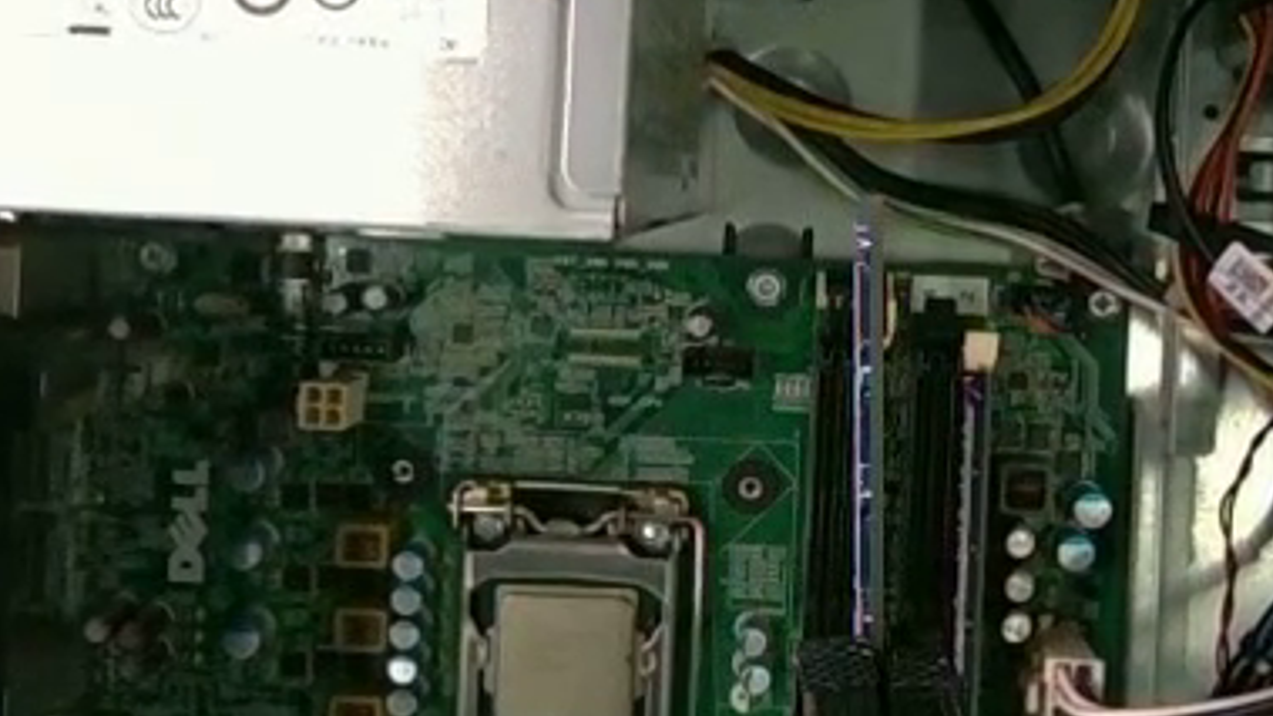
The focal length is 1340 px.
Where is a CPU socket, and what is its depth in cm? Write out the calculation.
Pixel: (576, 630)
Edges: (461, 638), (686, 638)
Size in pixels = 686 - 461 = 225 px
Actual size ≈ 4.7 cm
Distance = focal length × actual size / size in pixels = 1340 × 4.7 / 225 = 28.0 cm
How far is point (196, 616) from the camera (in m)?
0.286
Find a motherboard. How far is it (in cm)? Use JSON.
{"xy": [418, 536], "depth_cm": 28.5}
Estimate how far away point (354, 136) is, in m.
0.147
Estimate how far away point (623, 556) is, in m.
0.283
